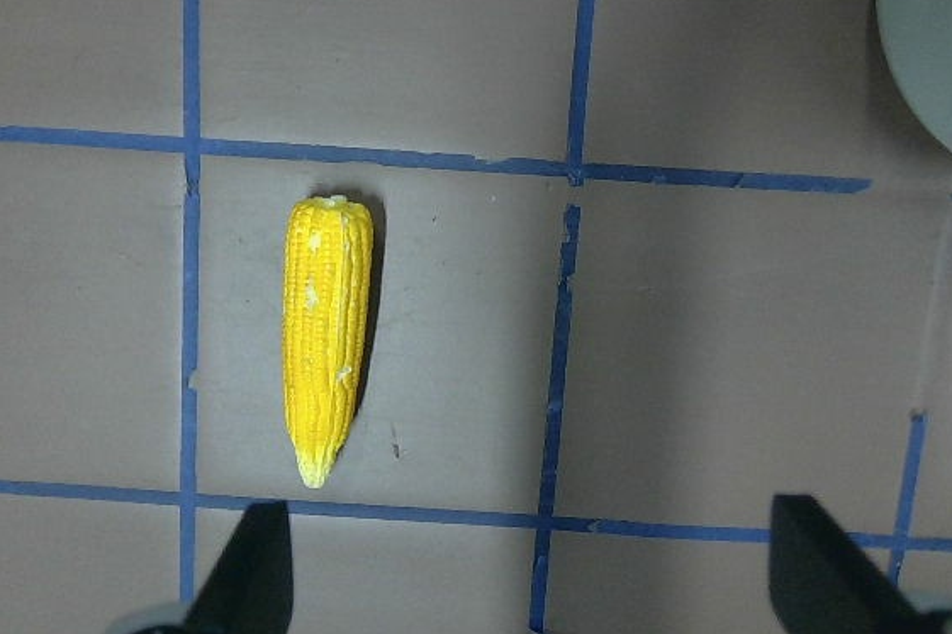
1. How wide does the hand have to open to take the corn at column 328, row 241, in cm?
4.6 centimetres
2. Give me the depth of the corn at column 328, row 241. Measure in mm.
439 millimetres
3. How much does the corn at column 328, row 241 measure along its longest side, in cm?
17.9 centimetres
